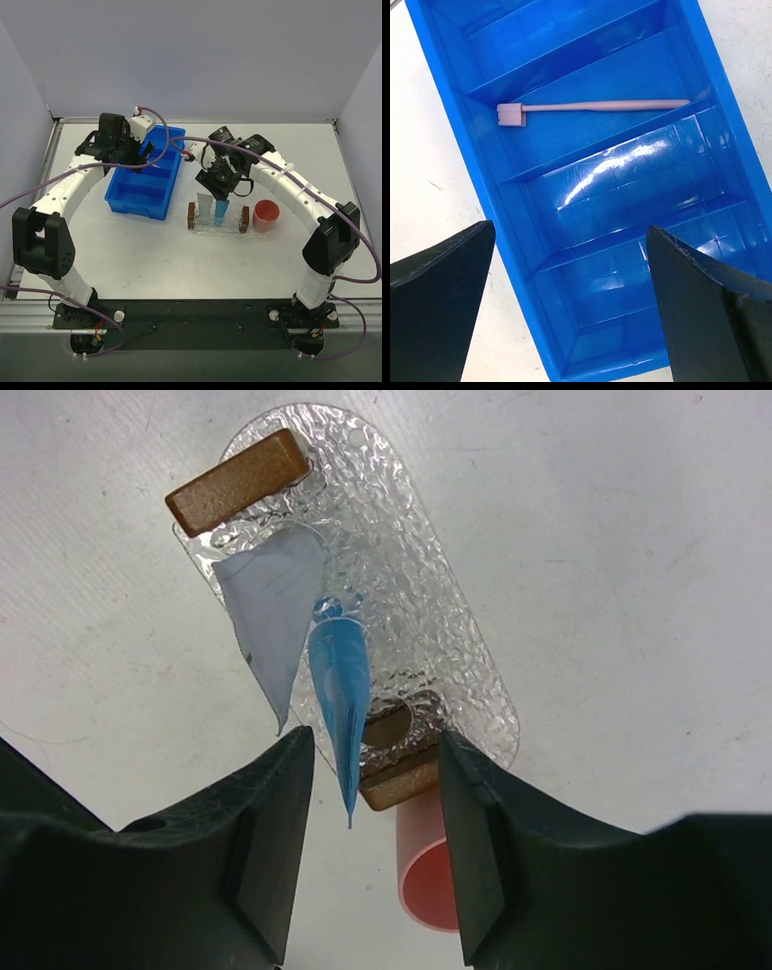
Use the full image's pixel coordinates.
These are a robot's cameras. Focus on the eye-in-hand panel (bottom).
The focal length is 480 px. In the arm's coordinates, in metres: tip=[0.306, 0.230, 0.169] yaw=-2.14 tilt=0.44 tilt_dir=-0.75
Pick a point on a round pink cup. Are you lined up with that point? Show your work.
Round pink cup: at (425, 874)
Spot straight below the gripper: (367, 683)
Gap right in the image ~ 0.038 m
Gap up in the image ~ -0.156 m
Image right, in the arm's axes = (cos(yaw), sin(yaw)) = (cos(-2.14), sin(-2.14)) = (-0.539, -0.842)
Image up, in the arm's axes = (-sin(yaw), cos(yaw)) = (0.842, -0.539)
Move = gap right * image right + gap up * image up = 0.038 * (-0.539, -0.842) + (-0.156) * (0.842, -0.539) = (-0.152, 0.052) m
Goal = tip + move = (0.306, 0.230) + (-0.152, 0.052) = (0.154, 0.282) m
Distance to move = sqrt((-0.152)**2 + 0.052**2) = 0.161 m
Lined up (within 0.02 m)? 0.161 >= 0.02, so no
